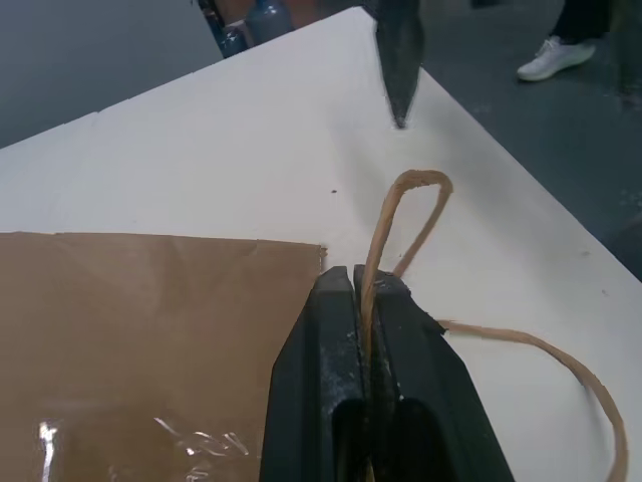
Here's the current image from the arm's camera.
Prompt: point 350,185 or point 581,299 nearer to camera
Response: point 581,299

Prompt: How far from the camera would you say point 504,235 is in cm?
Response: ~19.6 cm

Prompt: distance from camera to point 571,417 in cm?
Response: ~13.5 cm

